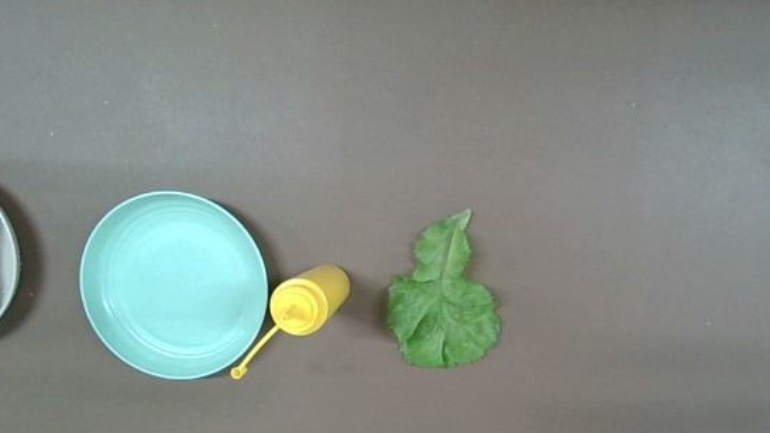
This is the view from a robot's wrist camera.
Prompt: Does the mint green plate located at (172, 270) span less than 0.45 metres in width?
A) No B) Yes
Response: B) Yes

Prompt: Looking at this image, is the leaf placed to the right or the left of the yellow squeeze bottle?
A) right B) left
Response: A) right

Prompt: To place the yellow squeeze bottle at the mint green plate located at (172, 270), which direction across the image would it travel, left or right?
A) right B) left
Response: B) left

